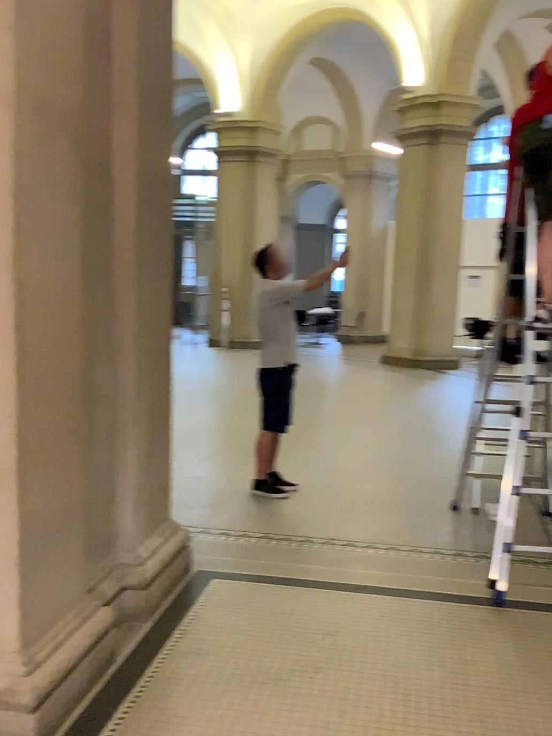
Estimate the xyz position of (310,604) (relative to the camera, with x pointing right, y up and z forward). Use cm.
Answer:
(16, -111, 393)

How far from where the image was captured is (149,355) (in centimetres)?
395

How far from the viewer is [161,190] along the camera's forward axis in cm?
388

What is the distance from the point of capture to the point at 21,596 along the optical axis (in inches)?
107

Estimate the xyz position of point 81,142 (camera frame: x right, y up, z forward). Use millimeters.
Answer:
(-727, 838, 3239)

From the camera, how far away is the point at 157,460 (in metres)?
4.20

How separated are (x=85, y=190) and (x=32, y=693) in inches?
71.7

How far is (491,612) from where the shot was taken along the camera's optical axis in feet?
12.8

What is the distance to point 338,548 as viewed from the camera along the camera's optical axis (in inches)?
186

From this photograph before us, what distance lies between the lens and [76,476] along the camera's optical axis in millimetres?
3166

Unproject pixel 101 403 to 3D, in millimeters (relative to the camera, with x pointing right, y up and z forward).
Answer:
(-717, -148, 3499)

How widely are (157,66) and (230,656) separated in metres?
2.51

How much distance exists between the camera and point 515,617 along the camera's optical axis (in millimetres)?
3853

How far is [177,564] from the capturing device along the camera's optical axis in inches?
160

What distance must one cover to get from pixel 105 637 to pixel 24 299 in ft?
4.56
